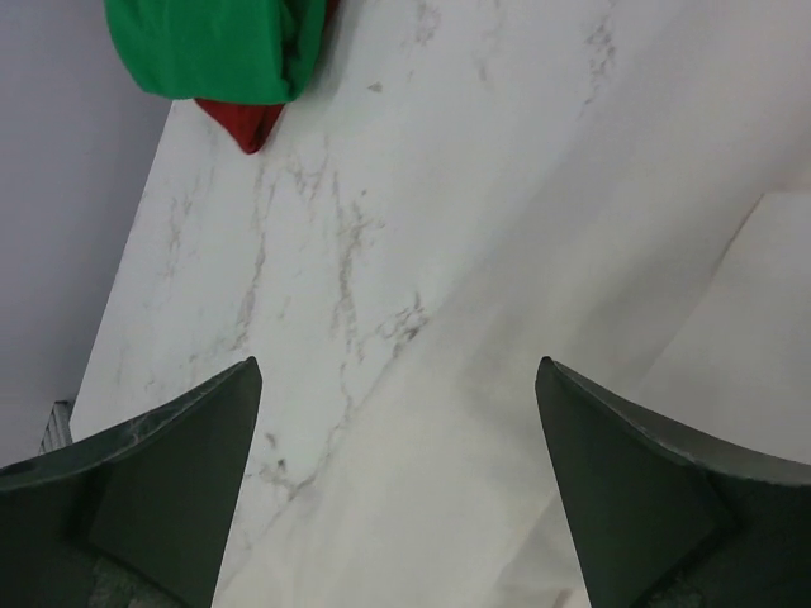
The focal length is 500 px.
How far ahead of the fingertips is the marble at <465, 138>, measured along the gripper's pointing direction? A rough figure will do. Around 135 millimetres
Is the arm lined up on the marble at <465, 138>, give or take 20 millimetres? No
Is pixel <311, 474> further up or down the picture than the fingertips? Down
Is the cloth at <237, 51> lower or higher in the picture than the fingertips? Higher
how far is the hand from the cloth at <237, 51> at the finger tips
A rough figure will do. Around 262 millimetres
